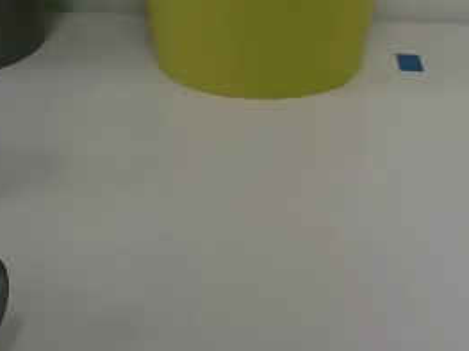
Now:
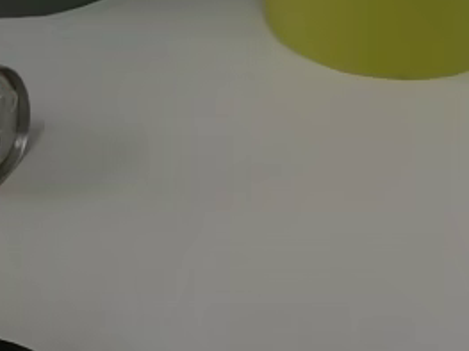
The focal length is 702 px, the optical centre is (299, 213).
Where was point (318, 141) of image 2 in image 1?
[213, 144]
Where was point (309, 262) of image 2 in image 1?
[215, 221]
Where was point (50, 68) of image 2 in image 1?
out of view
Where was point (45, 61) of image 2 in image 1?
out of view
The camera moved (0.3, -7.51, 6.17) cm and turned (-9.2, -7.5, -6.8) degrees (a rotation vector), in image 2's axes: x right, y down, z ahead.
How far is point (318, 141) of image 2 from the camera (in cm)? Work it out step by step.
In image 1: (213, 144)
Lens distortion: small
Corrected for the turn = (213, 144) rotated by (9.2, 7.5, 6.8) degrees = (320, 24)
Shift in y = 24 - 141 = -117 px
Pixels from centre = 24 - 213 = -189 px
Depth = (focal length * move down - pixels from centre * move ahead) / shift = (702 * (-7.51) - (-189) * 6.17) / (-117) = (-5272.02 - (-1166.13)) / (-117) = -4105.89 / (-117) = 35.1 cm
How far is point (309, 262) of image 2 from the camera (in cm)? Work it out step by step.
In image 1: (215, 221)
Lens distortion: small
Corrected for the turn = (215, 221) rotated by (9.2, 7.5, 6.8) degrees = (313, 103)
Shift in y = 103 - 262 = -159 px
Pixels from centre = 103 - 213 = -110 px
Depth = (focal length * move down - pixels from centre * move ahead) / shift = (702 * (-7.51) - (-110) * 6.17) / (-159) = (-5272.02 - (-678.7)) / (-159) = -4593.32 / (-159) = 28.9 cm
